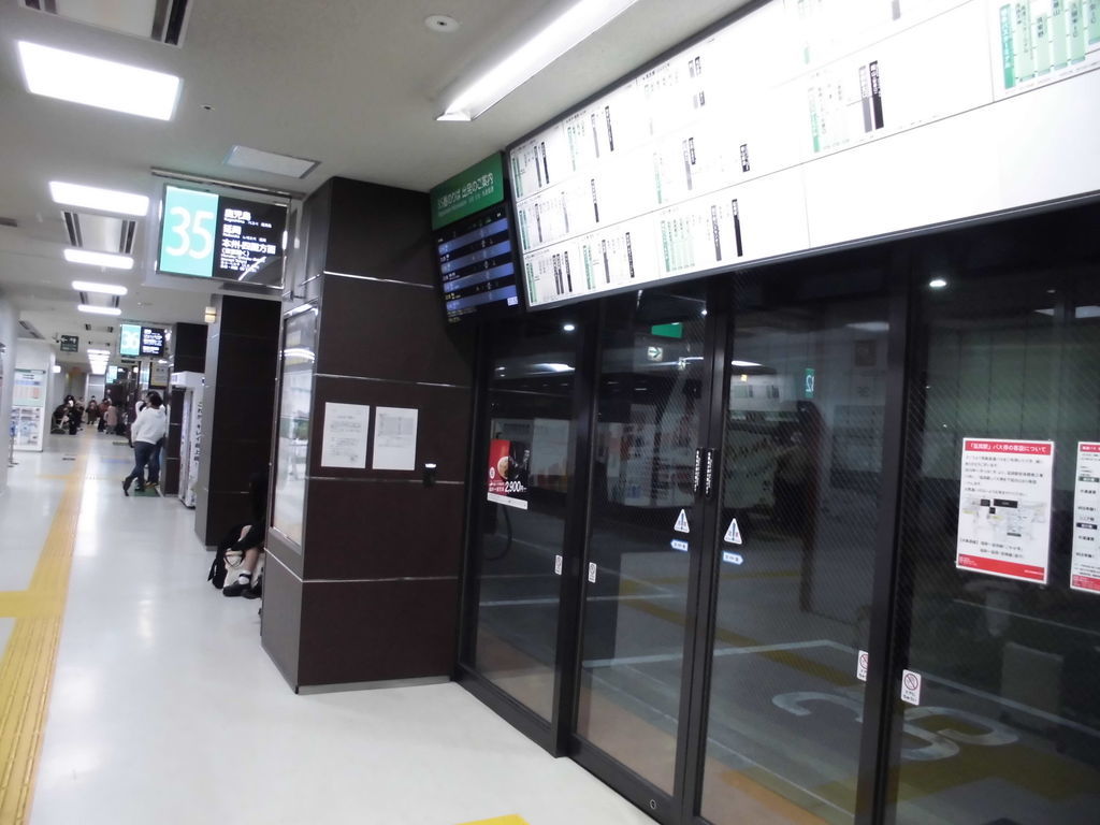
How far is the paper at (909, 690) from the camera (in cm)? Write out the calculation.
Edge pixels: (912, 670), (909, 704)
True size ≈ 10.0 cm
Size in the image = √((912 − 909)² + (704 − 670)²) = 34 px
Focal length ≈ 830 px
Depth = focal length × true size ÷ size in the image = 830 × 10.0 ÷ 34 = 244.1 cm
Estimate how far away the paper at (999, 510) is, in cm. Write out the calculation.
Edge pixels: (1009, 439), (1002, 578)
True size ≈ 37.4 cm
Size in the image = √((1009 − 1002)² + (578 − 439)²) = 139 px
Depth = focal length × true size ÷ size in the image = 830 × 37.4 ÷ 139 = 223.3 cm
